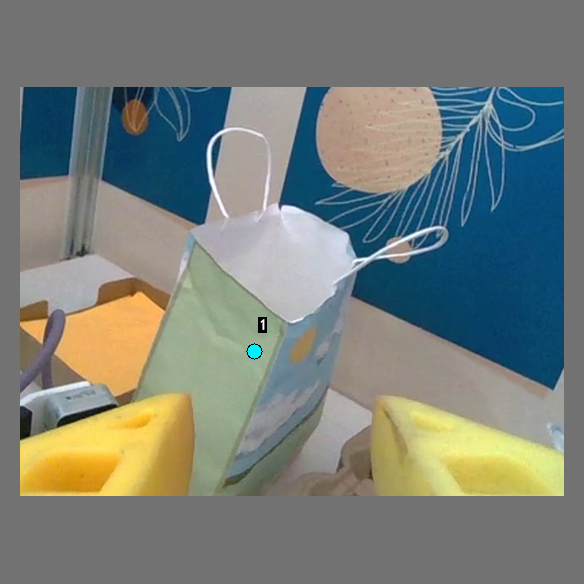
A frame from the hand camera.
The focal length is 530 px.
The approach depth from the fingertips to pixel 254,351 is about 22.0 cm.
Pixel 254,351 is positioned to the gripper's left.
